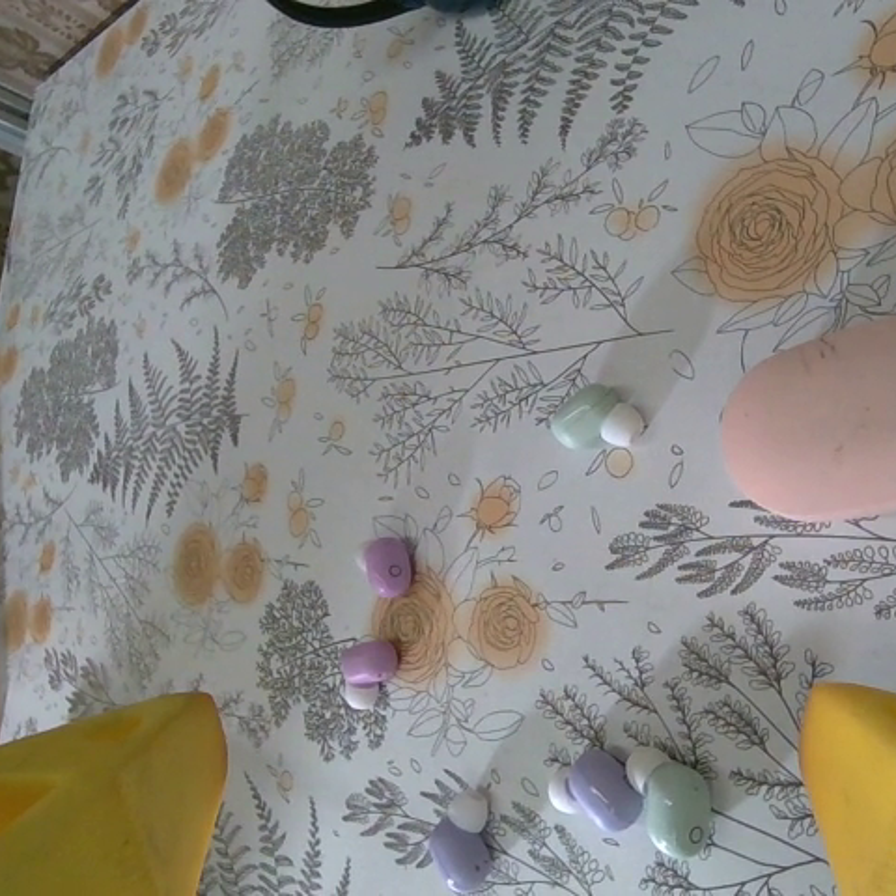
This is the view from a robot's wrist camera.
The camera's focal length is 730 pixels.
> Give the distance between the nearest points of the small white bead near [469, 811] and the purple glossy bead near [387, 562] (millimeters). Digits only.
67
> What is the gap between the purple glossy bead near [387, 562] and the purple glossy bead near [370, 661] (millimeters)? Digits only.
16
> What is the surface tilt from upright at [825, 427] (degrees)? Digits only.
81
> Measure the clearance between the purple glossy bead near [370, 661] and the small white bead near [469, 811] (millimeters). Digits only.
47
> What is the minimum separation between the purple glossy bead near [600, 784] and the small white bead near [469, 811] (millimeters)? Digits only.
39
